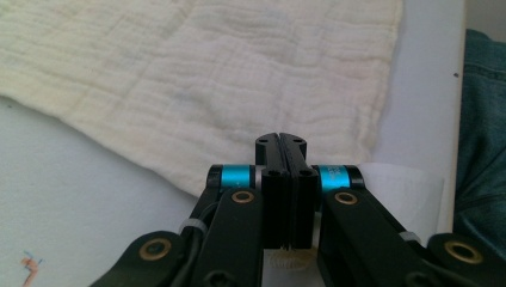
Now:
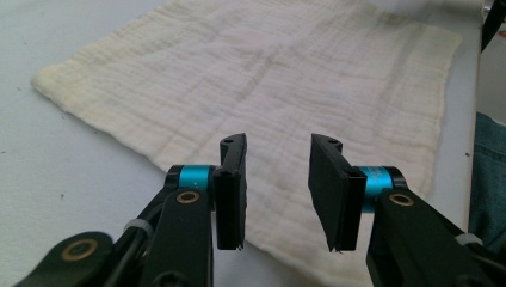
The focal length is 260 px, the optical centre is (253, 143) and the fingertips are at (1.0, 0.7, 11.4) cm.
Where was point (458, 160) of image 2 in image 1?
[444, 83]
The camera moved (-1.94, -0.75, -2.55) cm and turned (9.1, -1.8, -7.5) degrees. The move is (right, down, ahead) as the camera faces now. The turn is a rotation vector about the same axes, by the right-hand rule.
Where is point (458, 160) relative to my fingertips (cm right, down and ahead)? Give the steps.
Same point in image 1: (444, 83)
Lens distortion: small
With the camera's turn undone = (444, 83) rotated by (-9.1, 1.8, 7.5) degrees = (457, 150)
Parallax in y = 150 - 160 = -10 px
Pixels from centre = 150 - 143 = 7 px
Depth = (focal length × move down - pixels from centre × move ahead) / parallax = (260 × (-0.75) - 7 × (-2.55)) / (-10) = (-195 - (-17.85)) / (-10) = -177.15 / (-10) = 17.7 cm
Right of the camera ≈ 14.2 cm
Down from the camera ≈ 1.2 cm
Offset = (right, down, depth) - fingertips = (14.2, 1.2, 17.7) - (1.0, 0.7, 11.4) = (13.2, 0.5, 6.3) cm
Would closing now pinch that exact spot? no
